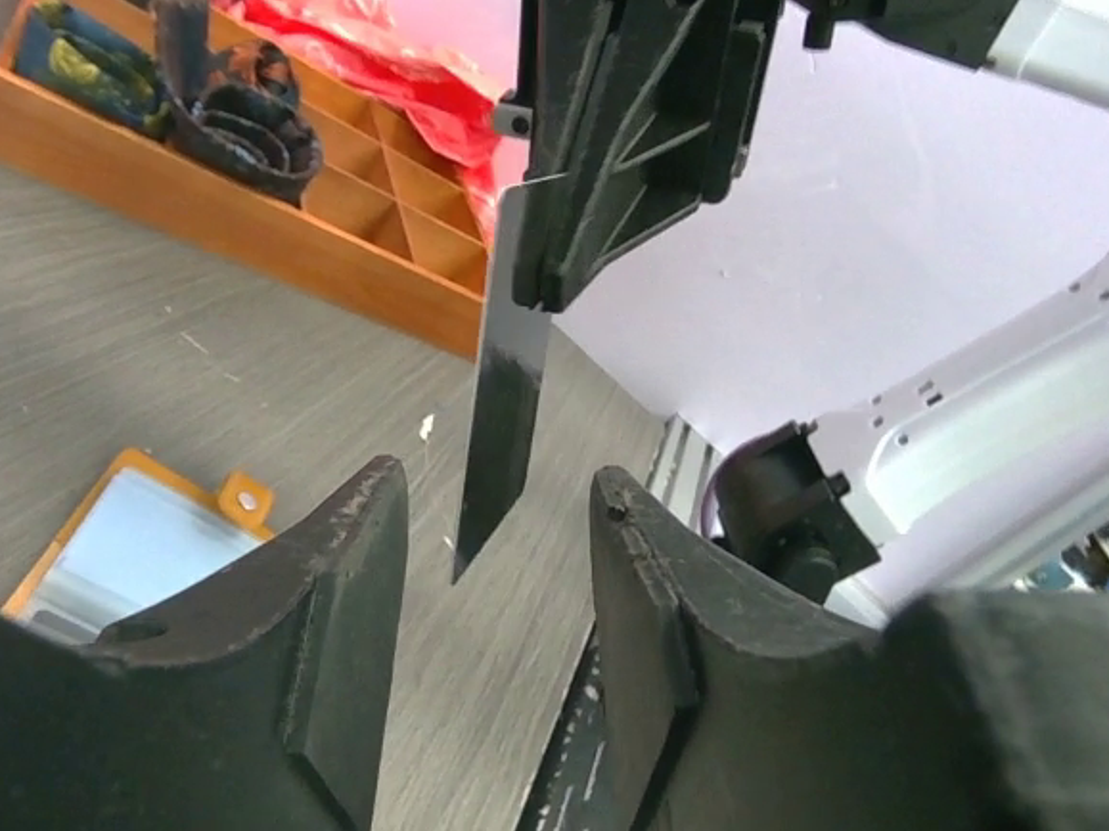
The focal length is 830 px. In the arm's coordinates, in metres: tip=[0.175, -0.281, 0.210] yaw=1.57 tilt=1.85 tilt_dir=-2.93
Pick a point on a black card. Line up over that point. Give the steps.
Black card: pixel (512, 376)
Where the gripper would land: below the picture
Gap right in the picture: about 0.002 m
Gap up in the picture: about 0.038 m
Picture right, in the arm's axes = (cos(yaw), sin(yaw)) = (cos(1.57), sin(1.57)) = (0.001, 1.000)
Picture up, in the arm's axes = (-sin(yaw), cos(yaw)) = (-1.000, 0.001)
Move = gap right * picture right + gap up * picture up = 0.002 * (0.001, 1.000) + 0.038 * (-1.000, 0.001) = (-0.038, 0.002) m
Target = tip + move = (0.175, -0.281) + (-0.038, 0.002) = (0.137, -0.279) m
Distance to move = sqrt((-0.038)^2 + 0.002^2) = 0.038 m
Lined up before the move (within 0.02 m)? 0.038 >= 0.02, so no
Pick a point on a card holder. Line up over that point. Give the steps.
Card holder: pixel (156, 468)
Where the gripper would land: below the picture
Gap right in the picture: about -0.051 m
Gap up in the picture: about 0.165 m
Picture right, in the arm's axes = (cos(yaw), sin(yaw)) = (cos(1.57), sin(1.57)) = (0.001, 1.000)
Picture up, in the arm's axes = (-sin(yaw), cos(yaw)) = (-1.000, 0.001)
Move = gap right * picture right + gap up * picture up = -0.051 * (0.001, 1.000) + 0.165 * (-1.000, 0.001) = (-0.165, -0.051) m
Target = tip + move = (0.175, -0.281) + (-0.165, -0.051) = (0.010, -0.332) m
Distance to move = sqrt((-0.165)^2 + (-0.051)^2) = 0.173 m
Lined up before the move (within 0.02 m)? 0.173 >= 0.02, so no
